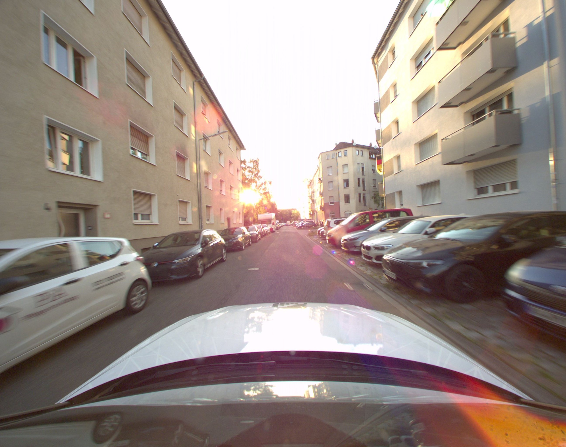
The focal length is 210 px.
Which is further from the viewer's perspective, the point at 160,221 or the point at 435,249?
the point at 160,221

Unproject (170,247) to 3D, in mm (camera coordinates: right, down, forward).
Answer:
(-3413, 721, 6185)

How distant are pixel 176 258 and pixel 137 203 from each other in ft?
21.5

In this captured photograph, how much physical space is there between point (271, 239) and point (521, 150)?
49.4 ft

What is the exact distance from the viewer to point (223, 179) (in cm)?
2312

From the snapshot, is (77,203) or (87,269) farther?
(77,203)

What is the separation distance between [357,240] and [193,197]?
12171mm

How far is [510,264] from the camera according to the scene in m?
2.86

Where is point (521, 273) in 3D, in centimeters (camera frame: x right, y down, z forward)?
(291, 63, 262)

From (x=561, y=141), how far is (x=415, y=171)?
763 centimetres

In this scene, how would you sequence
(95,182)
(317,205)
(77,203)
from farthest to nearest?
(317,205)
(95,182)
(77,203)

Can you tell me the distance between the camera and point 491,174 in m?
9.34

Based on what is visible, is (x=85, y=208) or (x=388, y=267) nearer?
(x=388, y=267)

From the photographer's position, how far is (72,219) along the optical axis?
7416 mm

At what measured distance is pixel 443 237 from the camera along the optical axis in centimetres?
465

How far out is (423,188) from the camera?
46.2 ft

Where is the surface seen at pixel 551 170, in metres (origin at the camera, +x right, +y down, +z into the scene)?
(8.54, -1.64, 6.84)

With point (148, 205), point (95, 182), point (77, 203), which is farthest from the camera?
point (148, 205)

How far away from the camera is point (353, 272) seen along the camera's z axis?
6.19m

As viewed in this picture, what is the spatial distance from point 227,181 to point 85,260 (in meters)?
22.6

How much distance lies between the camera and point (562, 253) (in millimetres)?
2536

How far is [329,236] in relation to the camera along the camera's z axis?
39.0ft

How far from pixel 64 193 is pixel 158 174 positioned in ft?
17.3
